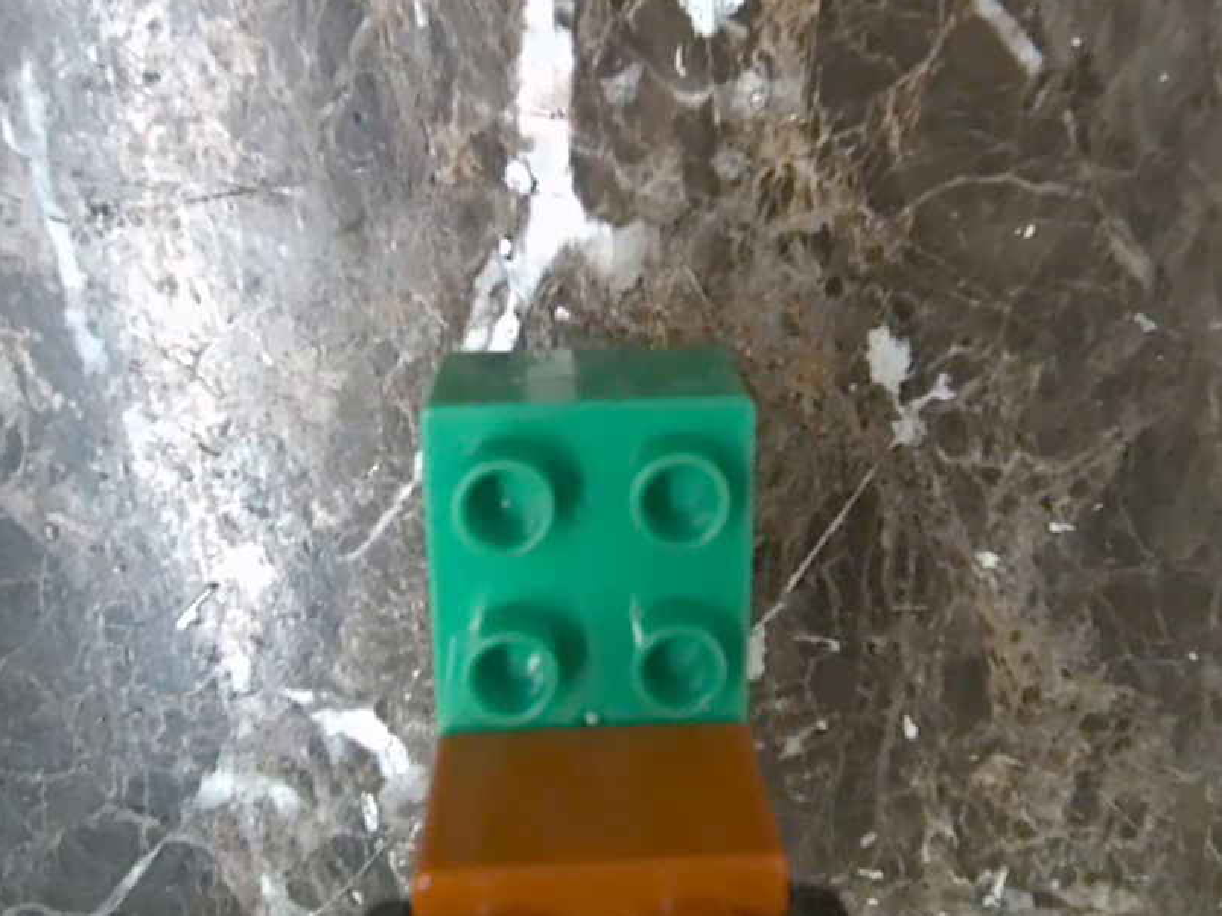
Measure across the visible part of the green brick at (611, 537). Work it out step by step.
True span: about 3.1 cm
Edges: (428, 544), (751, 532)
Span in the image = sqrt((751 - 428)^2 + (544 - 532)^2) = 323 px
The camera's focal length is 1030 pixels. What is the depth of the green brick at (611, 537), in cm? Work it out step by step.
Depth = focal length * true span / span in the image = 1030 * 3.1 / 323 = 9.9 cm
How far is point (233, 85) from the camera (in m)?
0.161
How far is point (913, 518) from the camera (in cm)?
18.3
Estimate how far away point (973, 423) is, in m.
0.179
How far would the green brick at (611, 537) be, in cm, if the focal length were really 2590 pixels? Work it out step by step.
Depth = focal length * true span / span in the image = 2590 * 3.1 / 323 = 24.9 cm
